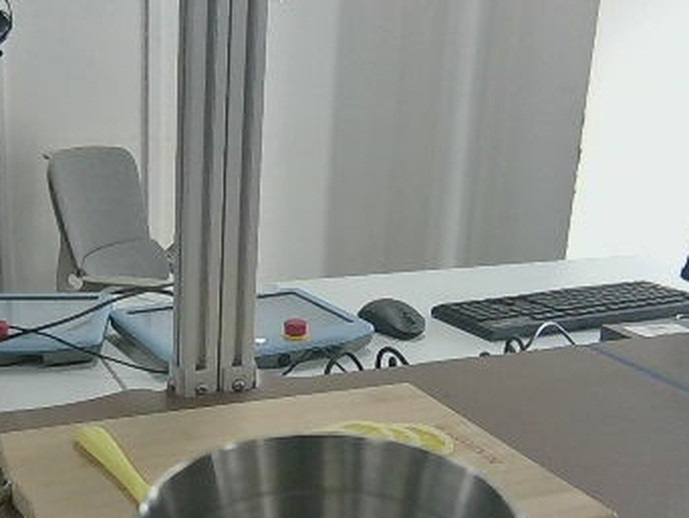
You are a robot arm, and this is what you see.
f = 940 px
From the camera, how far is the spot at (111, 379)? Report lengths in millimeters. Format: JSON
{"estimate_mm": 1058}
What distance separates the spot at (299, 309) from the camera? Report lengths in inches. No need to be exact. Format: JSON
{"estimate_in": 51}
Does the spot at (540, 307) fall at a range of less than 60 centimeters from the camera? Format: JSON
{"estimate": false}
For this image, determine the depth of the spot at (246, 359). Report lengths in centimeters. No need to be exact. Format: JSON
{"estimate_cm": 74}
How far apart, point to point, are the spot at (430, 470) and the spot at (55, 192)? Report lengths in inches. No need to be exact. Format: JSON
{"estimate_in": 78}
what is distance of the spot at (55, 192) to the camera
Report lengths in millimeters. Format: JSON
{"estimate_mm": 2073}
